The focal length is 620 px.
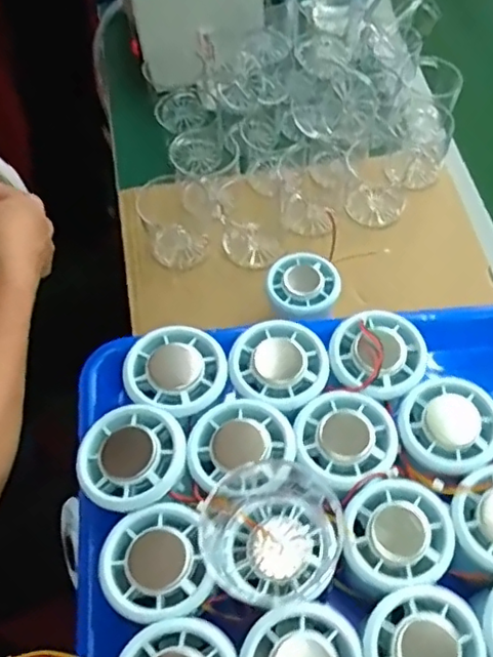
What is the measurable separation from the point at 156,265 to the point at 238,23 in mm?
288

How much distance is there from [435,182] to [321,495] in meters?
0.40

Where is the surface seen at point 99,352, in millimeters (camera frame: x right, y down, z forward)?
(-91, 16, 399)

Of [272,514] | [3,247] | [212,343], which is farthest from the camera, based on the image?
[3,247]

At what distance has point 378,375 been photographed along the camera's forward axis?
1.148 ft

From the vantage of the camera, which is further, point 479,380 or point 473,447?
point 479,380

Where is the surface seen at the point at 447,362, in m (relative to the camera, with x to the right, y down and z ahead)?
(0.137, 0.023, 0.414)

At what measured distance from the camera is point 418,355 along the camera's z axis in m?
0.36

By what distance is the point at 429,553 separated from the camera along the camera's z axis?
0.958ft

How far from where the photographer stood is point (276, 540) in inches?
11.69

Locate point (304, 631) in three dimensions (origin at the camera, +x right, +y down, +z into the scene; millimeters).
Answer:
(27, 140, 271)

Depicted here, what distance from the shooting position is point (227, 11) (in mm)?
667

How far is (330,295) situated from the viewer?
1.553 feet

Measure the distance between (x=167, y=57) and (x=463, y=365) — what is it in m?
0.45

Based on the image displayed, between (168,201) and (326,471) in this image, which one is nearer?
(326,471)

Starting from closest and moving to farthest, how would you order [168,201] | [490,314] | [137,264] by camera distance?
[490,314], [137,264], [168,201]

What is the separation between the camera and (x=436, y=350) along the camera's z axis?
1.352 feet

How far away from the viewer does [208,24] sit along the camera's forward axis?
67.2 cm

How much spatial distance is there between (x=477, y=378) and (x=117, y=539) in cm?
26.0

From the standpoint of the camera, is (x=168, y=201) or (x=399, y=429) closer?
(x=399, y=429)

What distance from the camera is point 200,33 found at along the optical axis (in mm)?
674

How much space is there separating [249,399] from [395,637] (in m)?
0.14

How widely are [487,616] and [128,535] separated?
178 millimetres
